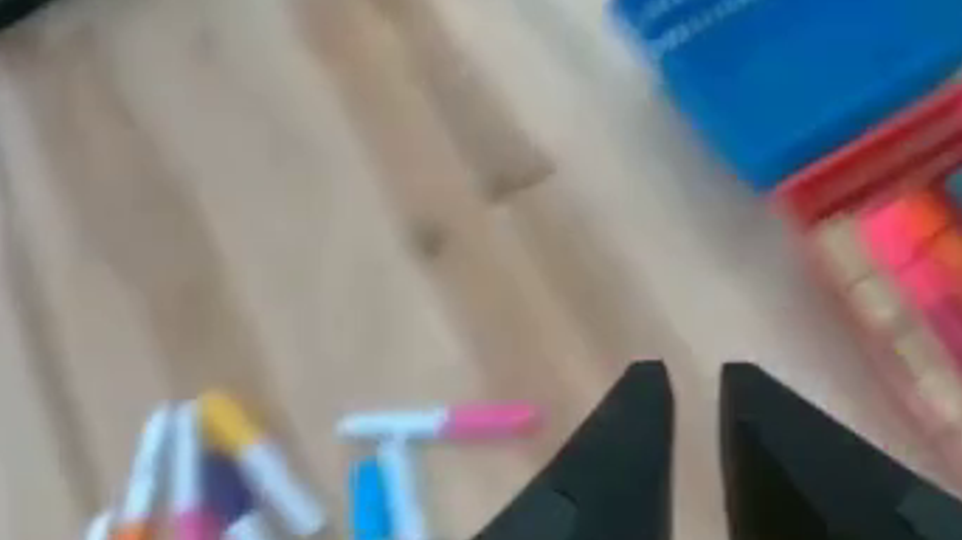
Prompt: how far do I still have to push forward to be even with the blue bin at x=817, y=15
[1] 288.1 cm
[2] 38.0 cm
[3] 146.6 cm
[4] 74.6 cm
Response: 2

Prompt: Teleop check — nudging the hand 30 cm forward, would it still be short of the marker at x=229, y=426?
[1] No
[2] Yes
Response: 1

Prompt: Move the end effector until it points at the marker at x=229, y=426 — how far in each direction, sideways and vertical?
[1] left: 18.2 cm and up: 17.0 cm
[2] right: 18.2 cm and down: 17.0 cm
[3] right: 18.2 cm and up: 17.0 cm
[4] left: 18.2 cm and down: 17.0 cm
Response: 4

